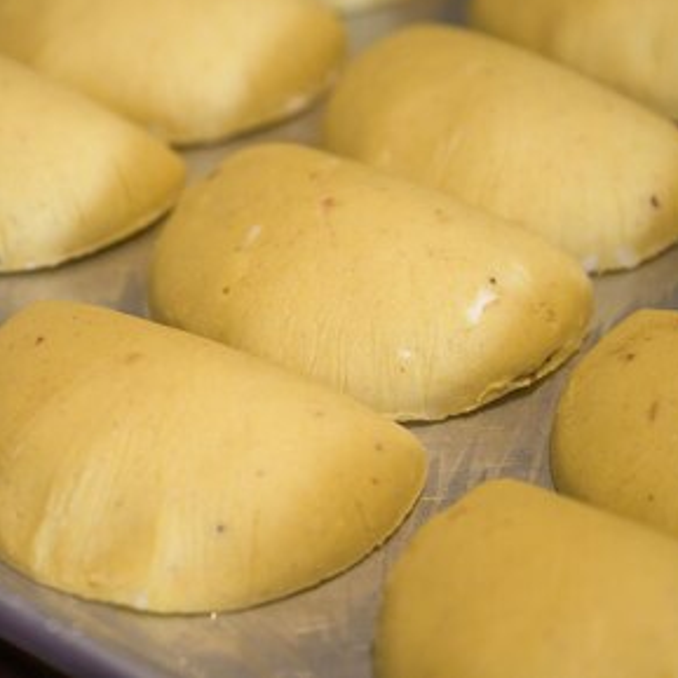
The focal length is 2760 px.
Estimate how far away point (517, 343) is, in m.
0.703
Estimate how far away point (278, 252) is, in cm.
71.6
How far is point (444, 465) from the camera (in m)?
0.694
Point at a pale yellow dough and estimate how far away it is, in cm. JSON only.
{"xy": [165, 463], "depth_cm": 65.4}
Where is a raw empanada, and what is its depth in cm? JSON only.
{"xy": [367, 280], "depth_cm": 70.4}
